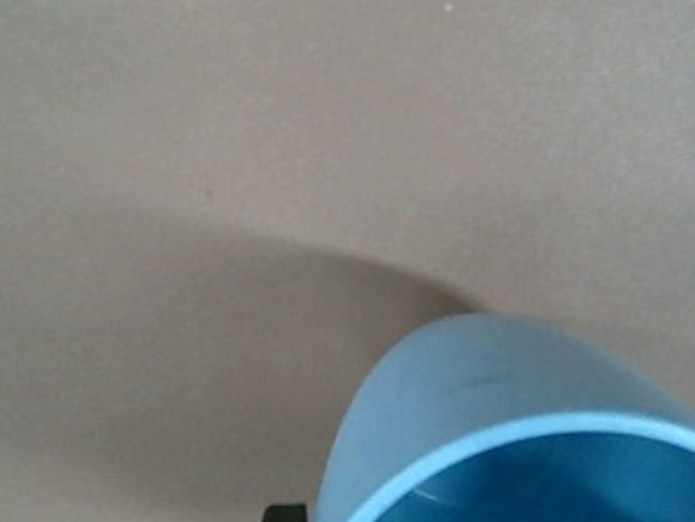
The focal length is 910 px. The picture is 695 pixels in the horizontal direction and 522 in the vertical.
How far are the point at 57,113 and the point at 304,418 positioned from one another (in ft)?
0.309

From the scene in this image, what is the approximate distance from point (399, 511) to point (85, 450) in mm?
80

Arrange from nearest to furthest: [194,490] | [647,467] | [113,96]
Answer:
[647,467]
[113,96]
[194,490]

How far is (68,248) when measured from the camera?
21.7cm

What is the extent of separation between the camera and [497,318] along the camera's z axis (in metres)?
0.217

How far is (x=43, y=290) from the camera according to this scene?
219 mm

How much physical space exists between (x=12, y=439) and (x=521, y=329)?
12.8cm

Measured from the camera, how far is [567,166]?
0.214 m

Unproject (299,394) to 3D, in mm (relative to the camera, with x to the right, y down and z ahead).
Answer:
(-12, 33, 225)

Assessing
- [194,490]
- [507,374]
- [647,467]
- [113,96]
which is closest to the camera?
[507,374]

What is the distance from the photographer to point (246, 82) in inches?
8.26

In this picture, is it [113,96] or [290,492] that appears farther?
[290,492]

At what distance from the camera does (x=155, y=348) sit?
223 mm

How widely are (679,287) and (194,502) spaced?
13.3cm

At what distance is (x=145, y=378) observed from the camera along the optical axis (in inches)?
8.83

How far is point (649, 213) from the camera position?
21.7 centimetres

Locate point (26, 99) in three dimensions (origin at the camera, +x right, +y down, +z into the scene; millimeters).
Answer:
(-74, -37, 210)

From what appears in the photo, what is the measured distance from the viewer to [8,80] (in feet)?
0.686

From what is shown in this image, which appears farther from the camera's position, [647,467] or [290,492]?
[290,492]

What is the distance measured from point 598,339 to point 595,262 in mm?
20

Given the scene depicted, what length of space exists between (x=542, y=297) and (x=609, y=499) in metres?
0.050

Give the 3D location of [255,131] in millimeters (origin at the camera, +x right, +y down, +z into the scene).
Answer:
(-21, -30, 212)

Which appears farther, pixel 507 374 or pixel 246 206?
pixel 246 206
